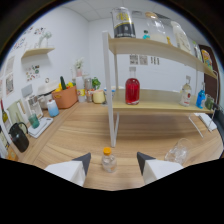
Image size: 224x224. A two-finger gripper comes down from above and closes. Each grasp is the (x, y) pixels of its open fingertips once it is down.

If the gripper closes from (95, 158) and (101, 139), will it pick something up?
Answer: No

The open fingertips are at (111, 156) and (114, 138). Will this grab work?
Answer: No

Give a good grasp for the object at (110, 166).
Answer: [[96, 157], [118, 163]]

